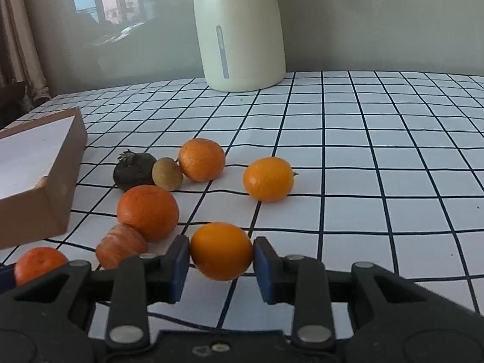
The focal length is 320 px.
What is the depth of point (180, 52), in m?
0.606
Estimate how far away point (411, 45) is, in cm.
46.8
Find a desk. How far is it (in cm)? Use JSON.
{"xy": [400, 176], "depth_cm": 23.3}
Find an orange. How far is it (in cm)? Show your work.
Pixel: (220, 250)
Endpoints: (221, 222), (221, 281)
Apparent span = 281 - 222 = 59 px
Real span ~ 2.5 cm
Distance from the camera = focal length * real span / apparent span = 320 * 2.5 / 59 = 13.6 cm
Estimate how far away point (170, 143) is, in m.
0.355
